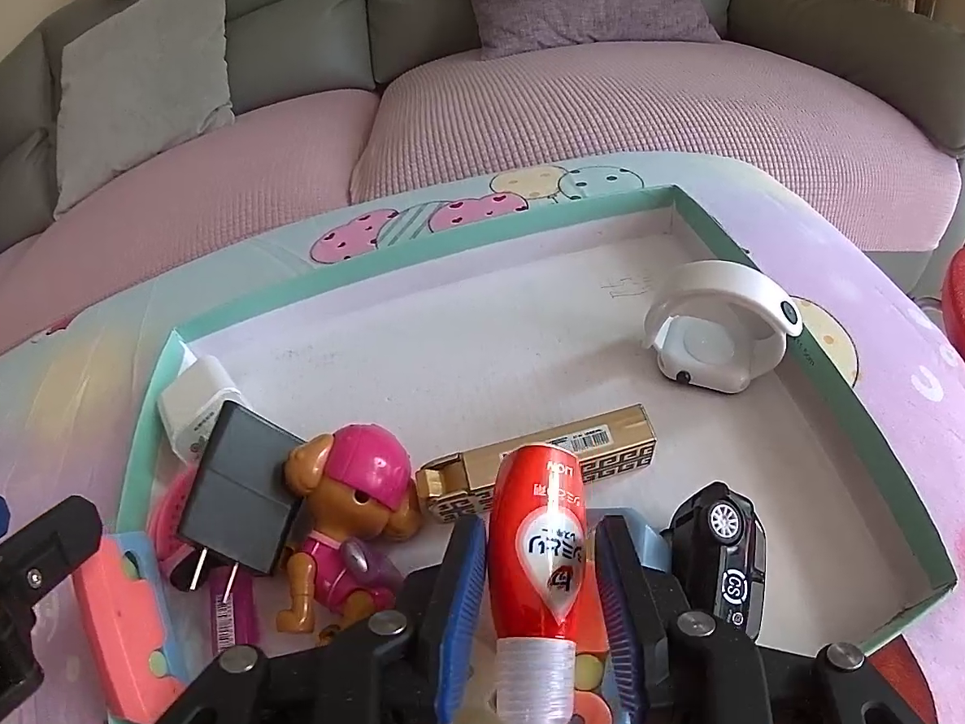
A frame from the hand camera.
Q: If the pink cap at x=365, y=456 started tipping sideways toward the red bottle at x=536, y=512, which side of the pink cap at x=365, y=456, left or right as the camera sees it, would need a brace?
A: Right.
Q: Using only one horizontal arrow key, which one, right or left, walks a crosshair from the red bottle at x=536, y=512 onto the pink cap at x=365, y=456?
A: Left.
